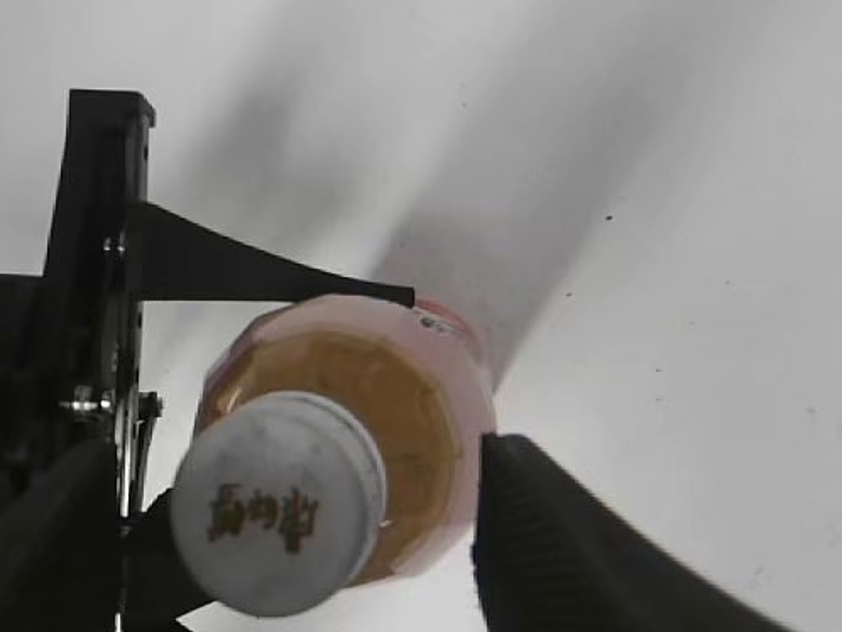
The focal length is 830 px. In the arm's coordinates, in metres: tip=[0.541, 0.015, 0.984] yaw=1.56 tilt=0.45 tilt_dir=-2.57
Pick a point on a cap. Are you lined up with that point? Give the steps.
Cap: pixel (279, 526)
Where the gripper would land: (300, 501)
Offset right in the image ≈ -0.002 m
Offset up in the image ≈ -0.002 m
Image right, in the arm's axes = (cos(yaw), sin(yaw)) = (cos(1.56), sin(1.56)) = (0.011, 1.000)
Image up, in the arm's axes = (-sin(yaw), cos(yaw)) = (-1.000, 0.011)
Move = offset right × image right + offset up × image up = -0.002 × (0.011, 1.000) + (-0.002) × (-1.000, 0.011) = (0.002, -0.002) m
New position = tip + move = (0.541, 0.015) + (0.002, -0.002) = (0.543, 0.013) m
Distance to move = √(0.002² + (-0.002)²) = 0.003 m
Lined up (within 0.02 m)? 0.003 < 0.02, so yes
